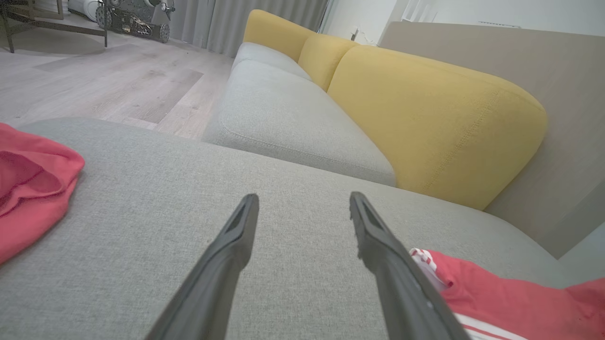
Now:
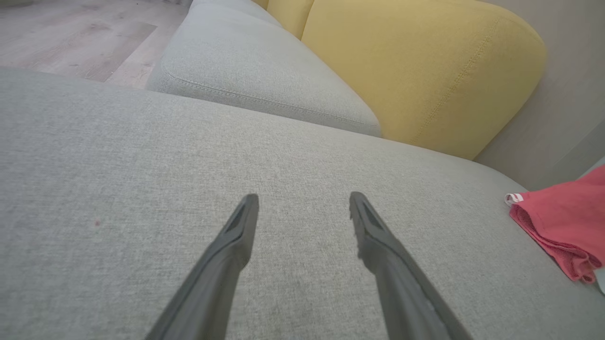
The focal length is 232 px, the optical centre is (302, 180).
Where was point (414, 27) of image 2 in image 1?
[425, 92]
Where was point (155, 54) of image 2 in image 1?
[201, 98]
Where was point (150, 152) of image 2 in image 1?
[229, 196]
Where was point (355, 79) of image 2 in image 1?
[374, 131]
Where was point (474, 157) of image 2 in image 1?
[484, 208]
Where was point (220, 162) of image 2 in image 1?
[272, 205]
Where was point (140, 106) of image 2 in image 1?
[216, 160]
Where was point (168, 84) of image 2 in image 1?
[224, 136]
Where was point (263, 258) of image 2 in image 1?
[302, 272]
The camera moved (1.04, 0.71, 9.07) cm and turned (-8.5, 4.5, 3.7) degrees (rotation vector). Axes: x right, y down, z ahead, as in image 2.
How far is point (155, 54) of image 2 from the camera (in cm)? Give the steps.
Same point in image 1: (201, 98)
Lens distortion: small
Corrected for the turn = (201, 98) rotated by (8.5, -4.5, -3.7) degrees = (164, 61)
Disparity in x = 164 − 155 = 9 px, too small to triangulate
Depth by eye ≈ 130.2 cm
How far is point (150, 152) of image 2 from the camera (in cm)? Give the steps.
Same point in image 1: (229, 196)
Lens distortion: small
Corrected for the turn = (229, 196) rotated by (8.5, -4.5, -3.7) degrees = (209, 167)
Disparity in x = 209 − 150 = 59 px
Pixels from centre = 209 − 302 = -93 px
Depth = (focal length × move right − pixels from centre × move ahead) / disparity = (232 × 1.04 − (-93) × 9.07) / 59 = (241.28 − (-843.51)) / 59 = 1084.79 / 59 = 18.4 cm
